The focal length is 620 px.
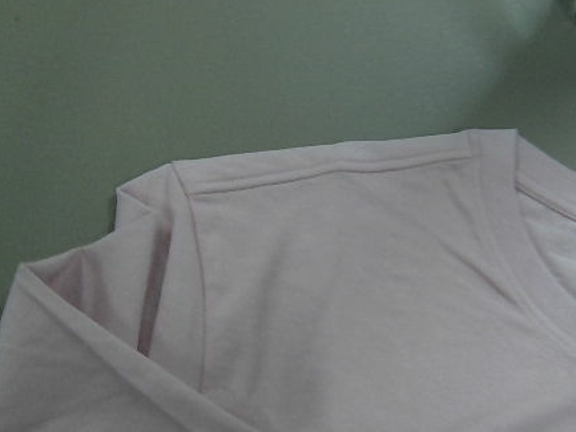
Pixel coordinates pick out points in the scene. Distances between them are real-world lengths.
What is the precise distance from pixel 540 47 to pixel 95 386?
0.259m

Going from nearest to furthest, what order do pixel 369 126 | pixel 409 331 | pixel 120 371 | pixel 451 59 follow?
pixel 120 371
pixel 409 331
pixel 369 126
pixel 451 59

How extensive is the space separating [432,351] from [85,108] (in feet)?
0.546

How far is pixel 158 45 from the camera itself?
10.61 inches

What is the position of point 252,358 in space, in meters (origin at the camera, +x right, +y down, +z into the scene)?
(-0.013, 0.051, 0.221)

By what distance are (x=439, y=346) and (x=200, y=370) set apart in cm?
9.1

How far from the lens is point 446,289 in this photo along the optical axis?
0.246 meters

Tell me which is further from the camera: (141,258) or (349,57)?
(349,57)

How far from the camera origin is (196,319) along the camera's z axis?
22.4cm

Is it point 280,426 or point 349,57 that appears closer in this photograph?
point 280,426

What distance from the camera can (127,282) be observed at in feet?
0.738

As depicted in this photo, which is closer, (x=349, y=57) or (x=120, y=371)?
(x=120, y=371)

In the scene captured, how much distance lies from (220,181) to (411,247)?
0.082 metres

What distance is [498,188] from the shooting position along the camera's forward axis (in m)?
0.270

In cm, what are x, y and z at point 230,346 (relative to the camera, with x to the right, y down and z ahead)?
(-2.1, 4.7, 22.2)

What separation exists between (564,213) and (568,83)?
0.074 meters

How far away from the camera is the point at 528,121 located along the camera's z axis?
0.289 m

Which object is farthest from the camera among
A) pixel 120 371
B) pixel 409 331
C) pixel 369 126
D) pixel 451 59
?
pixel 451 59

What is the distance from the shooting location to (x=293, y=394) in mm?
218

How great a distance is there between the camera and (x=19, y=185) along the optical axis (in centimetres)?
23.3

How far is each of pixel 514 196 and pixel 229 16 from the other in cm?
15.0

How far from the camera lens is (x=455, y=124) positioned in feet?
0.922

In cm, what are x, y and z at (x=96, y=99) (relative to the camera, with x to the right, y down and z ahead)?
(-7.7, -4.7, 25.4)
